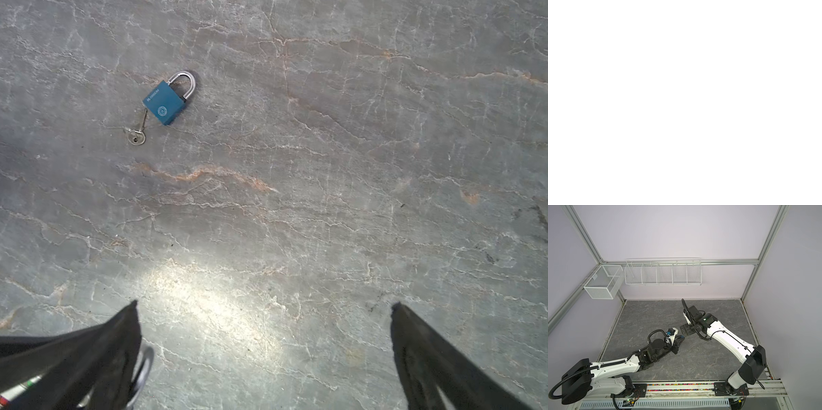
**Is the silver key near (136,136) less than 0.61 metres from where the fingers end?**
yes

